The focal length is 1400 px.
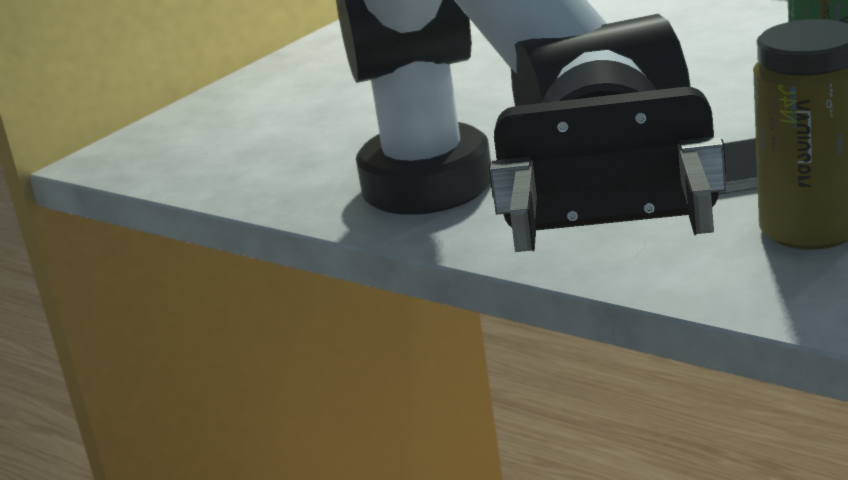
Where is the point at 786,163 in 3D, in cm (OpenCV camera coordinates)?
(21.9, -4.6, 84.7)

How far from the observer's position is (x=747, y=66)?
3.836 ft

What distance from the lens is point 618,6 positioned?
1.361m

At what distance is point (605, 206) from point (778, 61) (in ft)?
0.829

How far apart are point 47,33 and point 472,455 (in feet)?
2.818

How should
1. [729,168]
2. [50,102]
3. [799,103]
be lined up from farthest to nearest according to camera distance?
[50,102] → [729,168] → [799,103]

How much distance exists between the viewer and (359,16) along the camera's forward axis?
0.940m

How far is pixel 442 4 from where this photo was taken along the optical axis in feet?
3.106

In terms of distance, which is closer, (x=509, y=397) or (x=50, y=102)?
(x=50, y=102)

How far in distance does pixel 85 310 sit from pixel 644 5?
59.8cm

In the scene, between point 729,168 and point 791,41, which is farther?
point 729,168

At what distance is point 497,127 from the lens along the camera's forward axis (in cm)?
62.3

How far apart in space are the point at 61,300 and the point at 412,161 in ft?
1.304

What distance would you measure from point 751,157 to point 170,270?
1.908ft

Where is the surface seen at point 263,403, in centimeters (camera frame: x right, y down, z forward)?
(-16.7, 17.0, 145.7)

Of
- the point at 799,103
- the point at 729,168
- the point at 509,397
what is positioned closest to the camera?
the point at 799,103

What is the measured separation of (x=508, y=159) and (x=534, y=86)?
14.3 cm

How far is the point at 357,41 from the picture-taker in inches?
37.10

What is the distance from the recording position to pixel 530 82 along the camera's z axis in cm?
75.5

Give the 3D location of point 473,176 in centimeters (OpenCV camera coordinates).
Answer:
(3.5, -4.5, 99.7)

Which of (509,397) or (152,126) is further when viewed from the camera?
(509,397)

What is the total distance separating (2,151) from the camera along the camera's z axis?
1164 millimetres

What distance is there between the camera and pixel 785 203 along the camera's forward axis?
2.821ft
